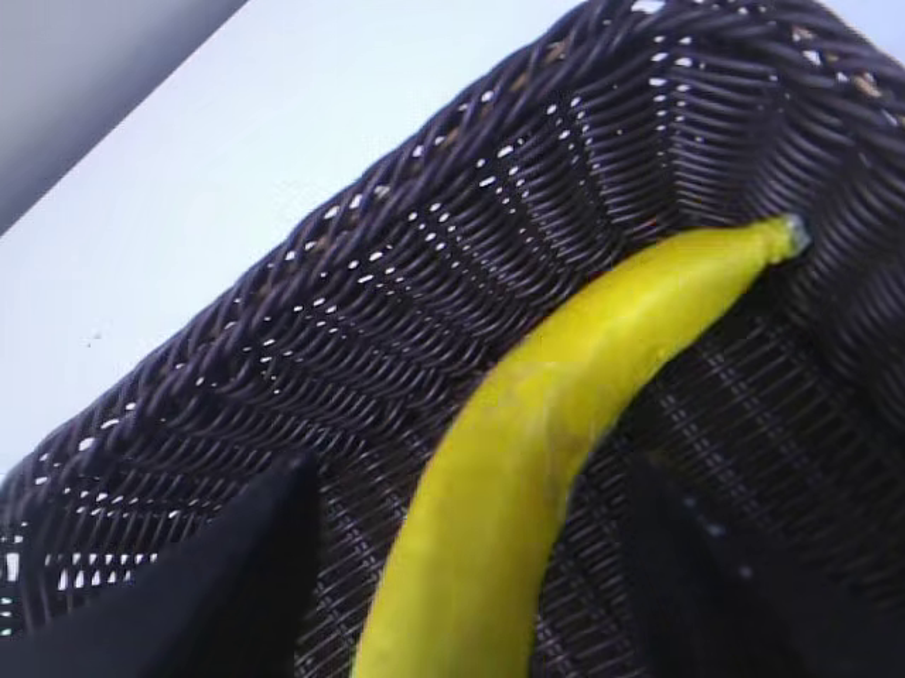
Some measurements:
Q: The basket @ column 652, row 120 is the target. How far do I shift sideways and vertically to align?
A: Right 6.0 cm / up 5.4 cm
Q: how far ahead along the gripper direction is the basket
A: 13.2 cm
